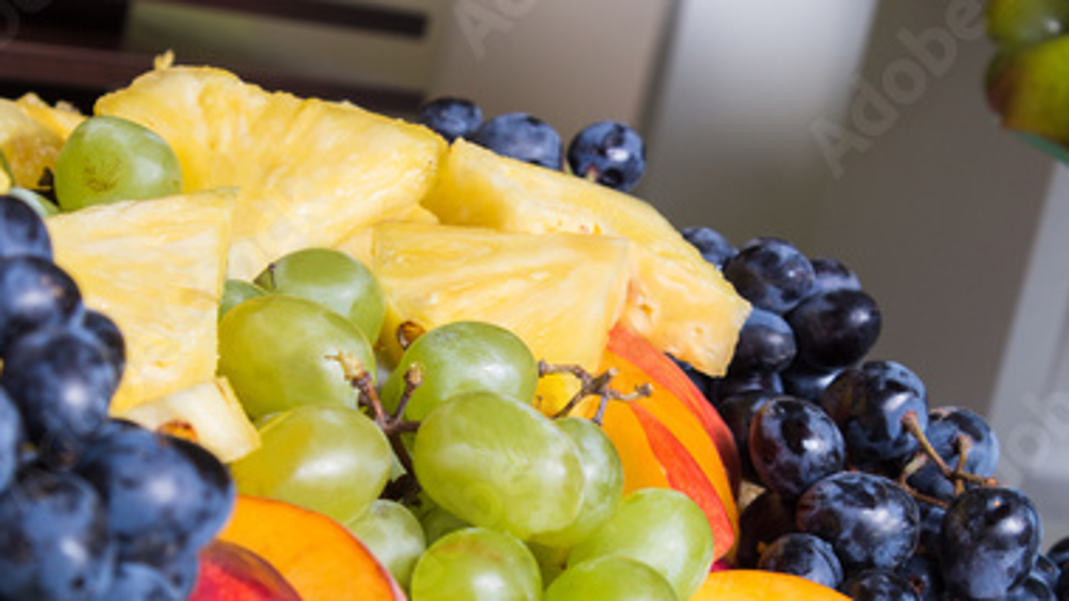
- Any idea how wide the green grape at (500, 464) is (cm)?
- Probably around 2.1 cm.
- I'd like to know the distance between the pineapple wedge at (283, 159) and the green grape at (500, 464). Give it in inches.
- Best guess: 4.2 in.
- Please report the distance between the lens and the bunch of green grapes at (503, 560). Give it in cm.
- Its depth is about 35.0 cm.
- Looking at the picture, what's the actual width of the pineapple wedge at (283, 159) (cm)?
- Looks like 3.6 cm.
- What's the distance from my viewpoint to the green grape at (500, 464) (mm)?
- 351 mm, roughly.
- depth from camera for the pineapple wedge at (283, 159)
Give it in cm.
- 42.8 cm, roughly.
